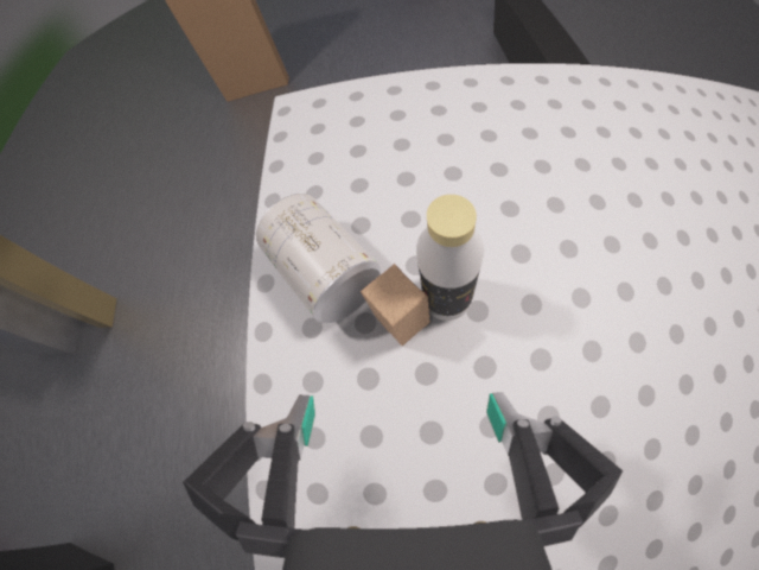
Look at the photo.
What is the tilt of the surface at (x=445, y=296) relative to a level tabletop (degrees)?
90
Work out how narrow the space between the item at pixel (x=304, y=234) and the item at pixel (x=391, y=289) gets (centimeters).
1.8
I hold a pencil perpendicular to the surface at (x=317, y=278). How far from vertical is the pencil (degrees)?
20
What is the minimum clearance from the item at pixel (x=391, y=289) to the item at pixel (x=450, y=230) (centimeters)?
0.6
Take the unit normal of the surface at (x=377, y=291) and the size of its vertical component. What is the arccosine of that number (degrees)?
0
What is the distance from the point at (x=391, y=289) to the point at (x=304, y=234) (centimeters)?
9.3
